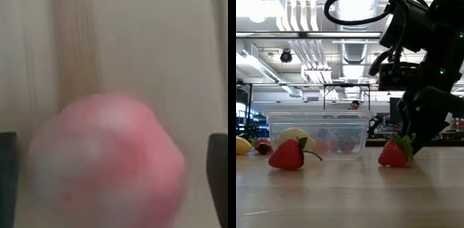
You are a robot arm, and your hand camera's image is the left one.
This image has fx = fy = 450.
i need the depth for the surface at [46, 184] 104 millimeters
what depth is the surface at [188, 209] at 119 millimeters
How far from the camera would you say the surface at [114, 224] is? 104 millimeters
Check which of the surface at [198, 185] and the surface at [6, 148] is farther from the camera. The surface at [198, 185]
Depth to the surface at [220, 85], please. 120 millimeters
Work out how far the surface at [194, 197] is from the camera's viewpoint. 119 millimeters
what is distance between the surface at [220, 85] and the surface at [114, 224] 46 millimeters
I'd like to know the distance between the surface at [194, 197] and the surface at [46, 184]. 39 millimeters
